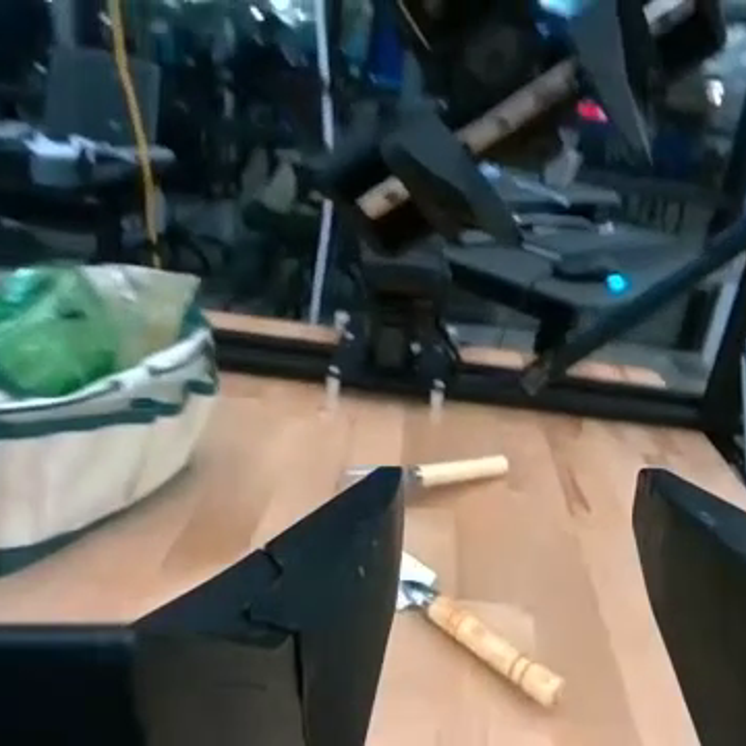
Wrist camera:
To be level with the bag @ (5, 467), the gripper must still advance 22.6 cm.
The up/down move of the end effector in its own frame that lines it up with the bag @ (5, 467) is 11.3 cm down.
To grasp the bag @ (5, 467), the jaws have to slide left.
